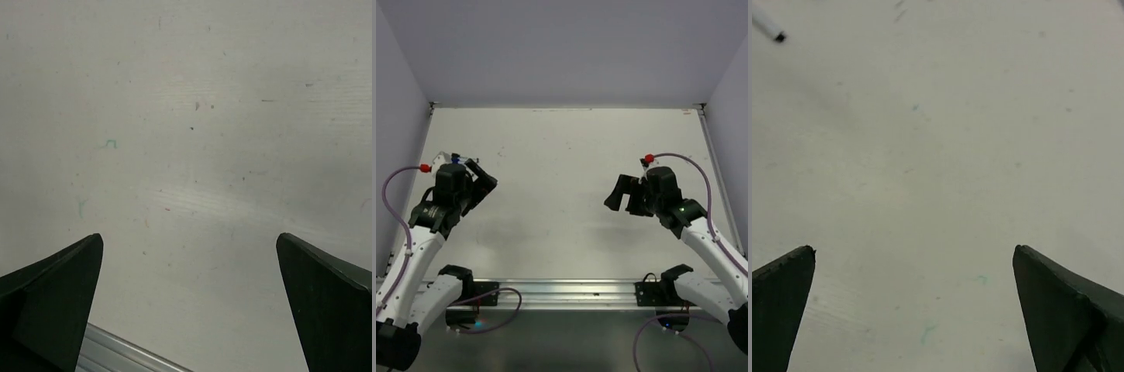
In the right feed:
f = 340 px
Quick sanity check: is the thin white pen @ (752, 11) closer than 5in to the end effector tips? no
